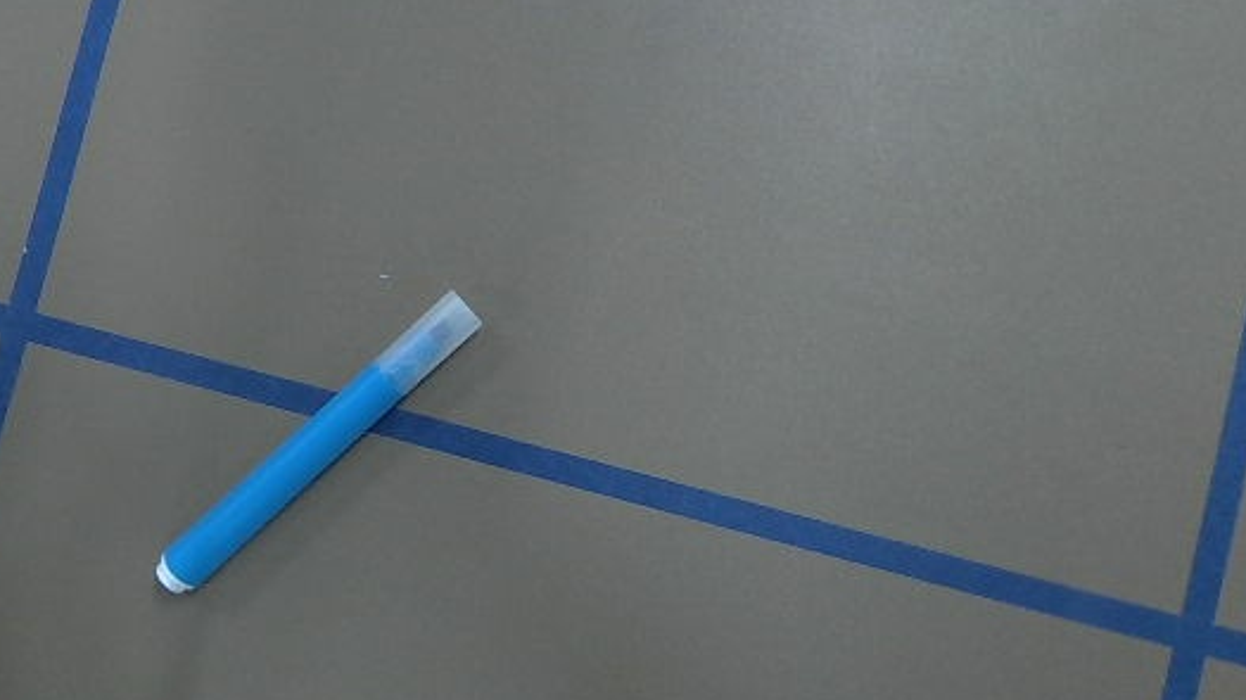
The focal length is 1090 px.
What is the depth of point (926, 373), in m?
0.351
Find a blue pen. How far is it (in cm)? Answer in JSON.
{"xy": [449, 323], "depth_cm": 35.5}
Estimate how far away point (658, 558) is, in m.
0.352
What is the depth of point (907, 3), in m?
0.362
